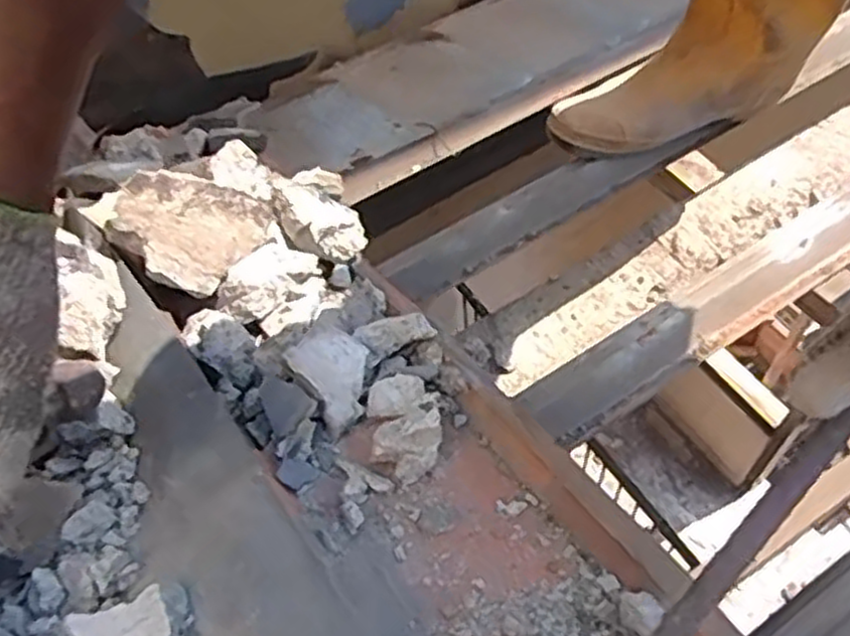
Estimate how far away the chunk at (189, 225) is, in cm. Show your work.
Edges: (121, 188), (266, 243)
Actual span ≈ 12.0 cm
Apparent span = √((266 − 121)² + (243 − 188)²) = 155 px
Focal length ≈ 780 px
Distance = focal length × actual span ÷ apparent span = 780 × 12.0 ÷ 155 = 60.4 cm
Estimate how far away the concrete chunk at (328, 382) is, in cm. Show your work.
Edges: (309, 331), (362, 413)
Actual span ≈ 6.5 cm
Apparent span = √((362 − 309)² + (413 − 331)²) = 98 px
Distance = focal length × actual span ÷ apparent span = 780 × 6.5 ÷ 98 = 51.7 cm
